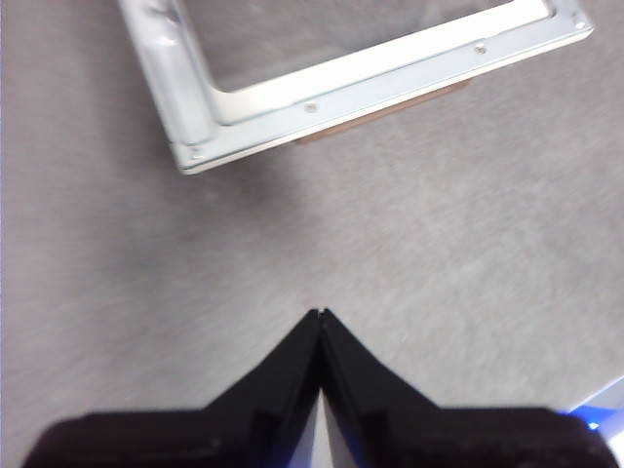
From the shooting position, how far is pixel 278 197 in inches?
12.05

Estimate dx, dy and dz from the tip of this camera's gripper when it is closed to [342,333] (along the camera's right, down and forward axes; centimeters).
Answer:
(0.5, -0.4, -1.1)

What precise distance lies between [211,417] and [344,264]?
0.813 ft

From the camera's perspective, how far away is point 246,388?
86 millimetres

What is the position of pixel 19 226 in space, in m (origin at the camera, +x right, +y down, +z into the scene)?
(-0.191, -0.005, 0.283)

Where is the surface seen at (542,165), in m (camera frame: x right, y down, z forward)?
(0.167, -0.052, 0.334)

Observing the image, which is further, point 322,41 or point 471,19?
point 322,41

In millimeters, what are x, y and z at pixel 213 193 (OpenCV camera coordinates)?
(-72, -28, 301)

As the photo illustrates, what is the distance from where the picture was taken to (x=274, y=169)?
310 mm

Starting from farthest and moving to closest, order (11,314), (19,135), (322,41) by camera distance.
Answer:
(322,41) → (19,135) → (11,314)

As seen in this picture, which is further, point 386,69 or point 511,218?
point 511,218

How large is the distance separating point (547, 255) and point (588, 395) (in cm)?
9.9

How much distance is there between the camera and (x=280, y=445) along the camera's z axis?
0.073m

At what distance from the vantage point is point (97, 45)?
1.020 ft

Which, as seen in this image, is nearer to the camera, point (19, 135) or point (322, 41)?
point (19, 135)

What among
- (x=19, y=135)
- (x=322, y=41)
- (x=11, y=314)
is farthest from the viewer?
(x=322, y=41)

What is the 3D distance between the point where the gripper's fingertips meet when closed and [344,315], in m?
0.176

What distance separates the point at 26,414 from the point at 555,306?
0.349m

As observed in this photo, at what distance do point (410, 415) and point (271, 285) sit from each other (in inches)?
9.55

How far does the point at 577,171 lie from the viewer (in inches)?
13.24

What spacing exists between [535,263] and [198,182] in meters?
0.244

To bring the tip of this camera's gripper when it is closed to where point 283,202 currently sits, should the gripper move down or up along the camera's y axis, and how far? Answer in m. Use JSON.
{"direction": "up", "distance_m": 0.052}

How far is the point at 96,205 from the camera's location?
29.1 cm

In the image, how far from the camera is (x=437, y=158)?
32.5cm

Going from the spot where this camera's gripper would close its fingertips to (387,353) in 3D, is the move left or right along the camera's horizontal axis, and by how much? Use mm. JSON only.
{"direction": "right", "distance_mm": 45}

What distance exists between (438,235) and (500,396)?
4.55 inches

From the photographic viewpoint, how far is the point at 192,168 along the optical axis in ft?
0.836
